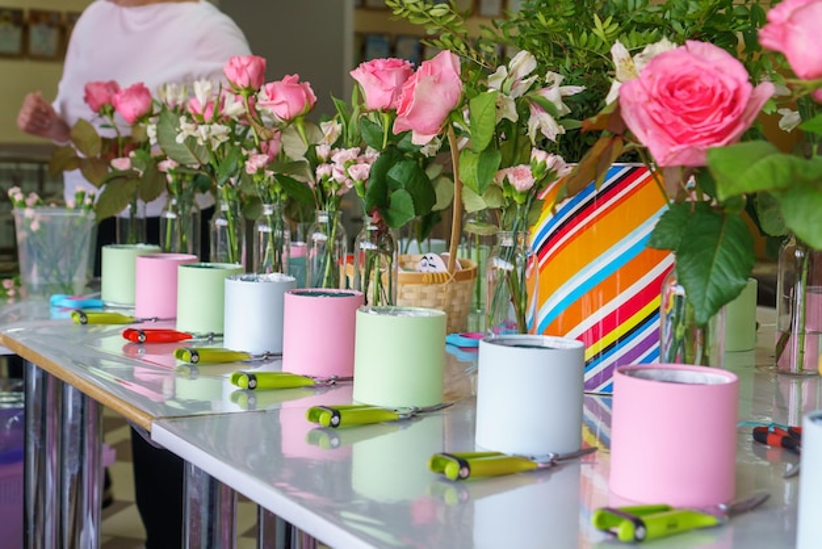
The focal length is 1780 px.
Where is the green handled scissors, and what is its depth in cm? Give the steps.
Location: (667, 518)
Endpoints: (594, 526), (767, 498)
Span in the image = sqrt((767 - 594)^2 + (526 - 498)^2) = 175 px
True span ≈ 15.3 cm
Distance = focal length * true span / span in the image = 1780 * 15.3 / 175 = 155.6 cm
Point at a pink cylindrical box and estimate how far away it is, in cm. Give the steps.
Location: (674, 435)
Endpoints: (674, 364), (674, 505)
Span in the image = 505 - 364 = 141 px
True span ≈ 12.8 cm
Distance = focal length * true span / span in the image = 1780 * 12.8 / 141 = 161.6 cm
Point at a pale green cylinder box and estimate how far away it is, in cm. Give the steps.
Location: (399, 356)
Endpoints: (393, 407), (405, 307)
Span in the image = sqrt((405 - 393)^2 + (407 - 307)^2) = 101 px
True span ≈ 11.0 cm
Distance = focal length * true span / span in the image = 1780 * 11.0 / 101 = 193.9 cm
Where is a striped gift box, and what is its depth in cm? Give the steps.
Location: (603, 269)
Endpoints: (603, 390), (611, 167)
Span in the image = sqrt((611 - 603)^2 + (390 - 167)^2) = 223 px
True span ≈ 25.8 cm
Distance = focal length * true span / span in the image = 1780 * 25.8 / 223 = 205.9 cm
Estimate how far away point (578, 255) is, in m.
2.069
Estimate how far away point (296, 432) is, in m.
1.846
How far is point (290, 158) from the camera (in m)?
2.490
